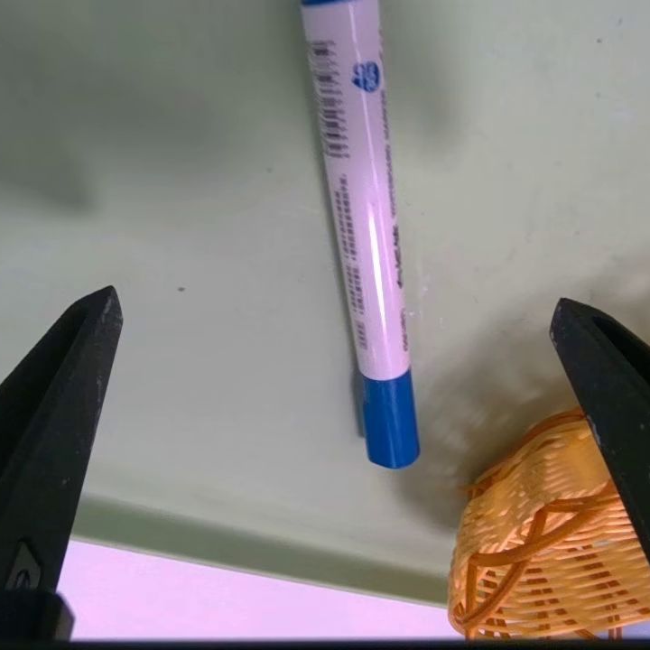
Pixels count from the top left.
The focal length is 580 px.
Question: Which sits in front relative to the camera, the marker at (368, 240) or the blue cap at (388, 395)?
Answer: marker

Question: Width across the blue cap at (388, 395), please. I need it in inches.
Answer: 0.7

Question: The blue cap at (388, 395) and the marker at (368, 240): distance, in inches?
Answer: 2.1

